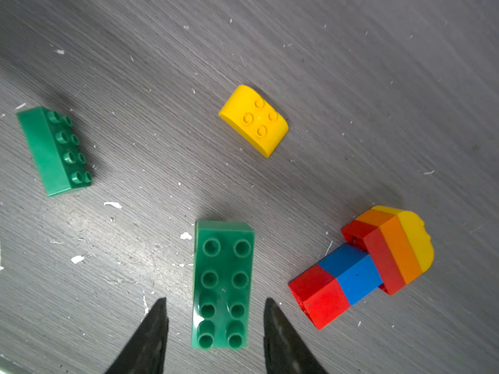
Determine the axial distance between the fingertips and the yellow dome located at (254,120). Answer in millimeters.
About 128 millimeters, forward only.
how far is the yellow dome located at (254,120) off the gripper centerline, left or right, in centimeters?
2.9 centimeters to the right to line up with the yellow dome located at (254,120).
